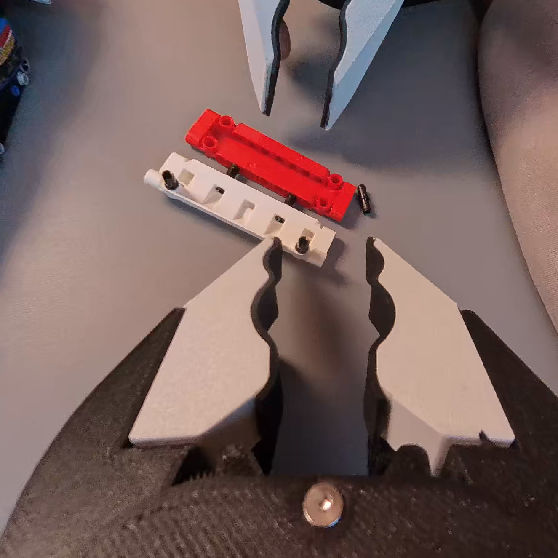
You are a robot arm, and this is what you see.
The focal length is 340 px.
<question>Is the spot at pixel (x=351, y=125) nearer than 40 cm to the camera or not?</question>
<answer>yes</answer>
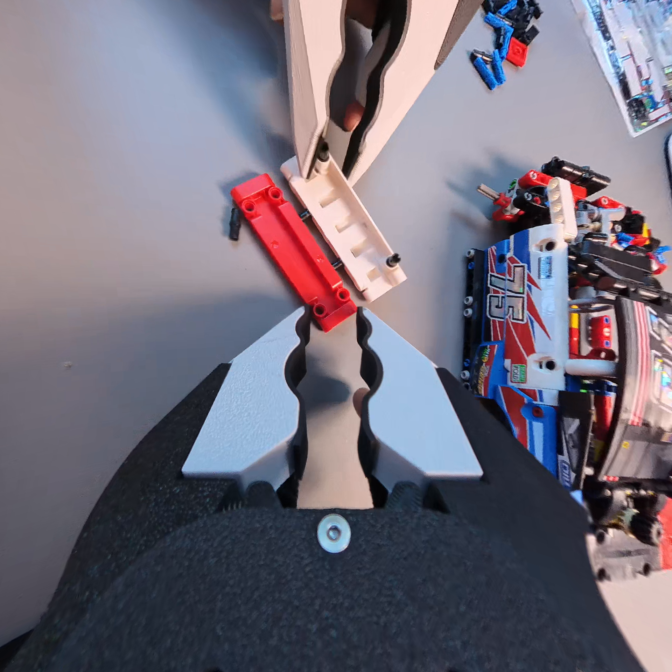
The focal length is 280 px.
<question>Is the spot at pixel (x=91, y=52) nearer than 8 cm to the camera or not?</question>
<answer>no</answer>
